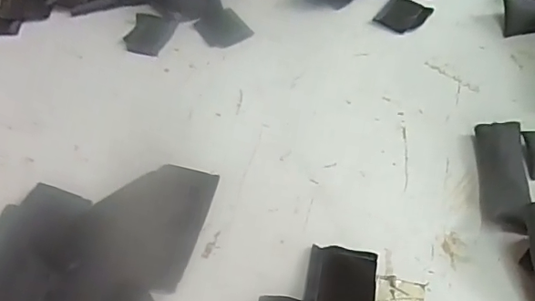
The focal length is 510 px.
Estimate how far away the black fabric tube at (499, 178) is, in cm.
43.2
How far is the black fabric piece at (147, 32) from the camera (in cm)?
56.0
